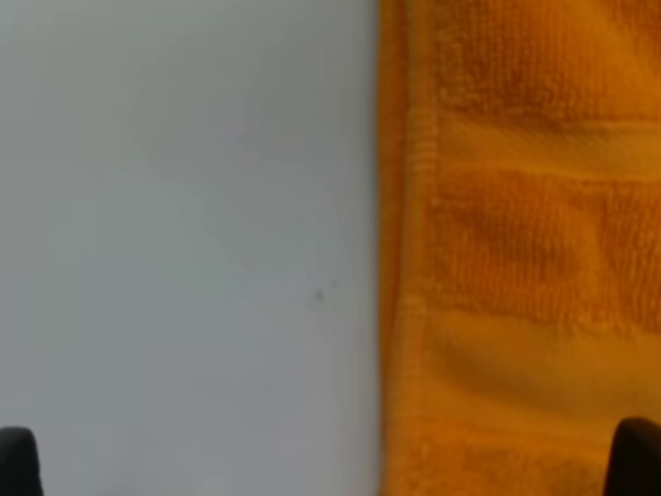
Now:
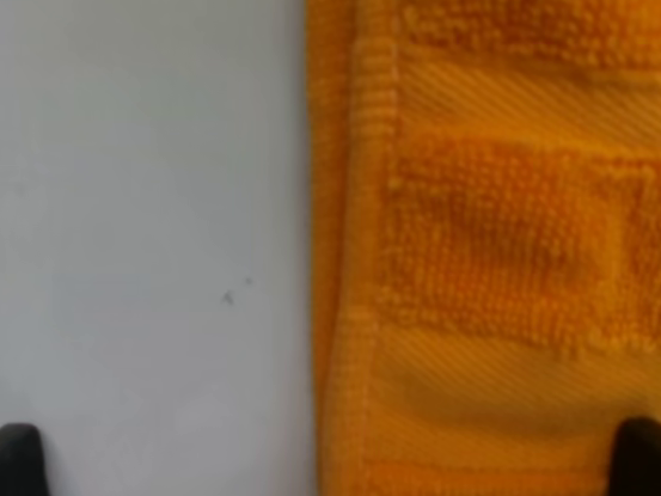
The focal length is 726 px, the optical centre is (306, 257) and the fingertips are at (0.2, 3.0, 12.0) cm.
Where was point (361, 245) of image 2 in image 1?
[412, 249]
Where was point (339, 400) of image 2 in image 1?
[398, 369]
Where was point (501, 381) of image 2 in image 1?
[516, 351]
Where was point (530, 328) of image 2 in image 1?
[534, 307]
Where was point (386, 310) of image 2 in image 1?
[432, 295]
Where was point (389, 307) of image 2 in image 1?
[433, 293]
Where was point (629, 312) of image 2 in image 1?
[613, 302]
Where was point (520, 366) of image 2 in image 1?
[529, 338]
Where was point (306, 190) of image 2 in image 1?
[374, 213]
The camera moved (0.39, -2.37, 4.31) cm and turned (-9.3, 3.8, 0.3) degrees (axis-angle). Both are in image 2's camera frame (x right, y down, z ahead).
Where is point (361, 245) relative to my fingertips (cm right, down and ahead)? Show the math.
Match in image 1: (412, 249)
Lens distortion: small
Corrected for the turn = (412, 249) rotated by (9.3, -3.8, -0.3) degrees = (364, 130)
Shift in y = 130 − 245 = -115 px
Pixels from centre = 130 − 257 = -127 px
Depth = (focal length × move down − pixels from centre × move ahead) ÷ shift = (726 × (-2.37) − (-127) × 4.31) ÷ (-115) = (-1720.62 − (-547.37)) ÷ (-115) = -1173.25 ÷ (-115) = 10.2 cm
Right of the camera = (x − centre x) × depth ÷ focal length = (361 − 306) × 10.2 ÷ 726 = 0.8 cm
Down from the camera = (y − centre y) × depth ÷ focal length = (245 − 257) × 10.2 ÷ 726 = -0.2 cm
From the fingertips = (right, down, depth) − fingertips = (0.8, -0.2, 10.2) − (0.2, 3.0, 12.0) = (0.6, -3.2, -1.8) cm
Between the fingers? no
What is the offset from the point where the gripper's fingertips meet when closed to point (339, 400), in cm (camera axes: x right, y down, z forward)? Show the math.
Match in image 1: (398, 369)
Lens distortion: small
Corrected for the turn = (398, 369) rotated by (9.3, -3.8, -0.3) degrees = (349, 250)
Shift in y = 250 − 400 = -150 px
Pixels from centre = 250 − 257 = -7 px
Depth = (focal length × move down − pixels from centre × move ahead) ÷ shift = (726 × (-2.37) − (-7) × 4.31) ÷ (-150) = (-1720.62 − (-30.17)) ÷ (-150) = -1690.45 ÷ (-150) = 11.3 cm
Right of the camera = (x − centre x) × depth ÷ focal length = (339 − 306) × 11.3 ÷ 726 = 0.5 cm
Down from the camera = (y − centre y) × depth ÷ focal length = (400 − 257) × 11.3 ÷ 726 = 2.2 cm
From the fingertips = (right, down, depth) − fingertips = (0.5, 2.2, 11.3) − (0.2, 3.0, 12.0) = (0.3, -0.8, -0.7) cm
Between the fingers? yes
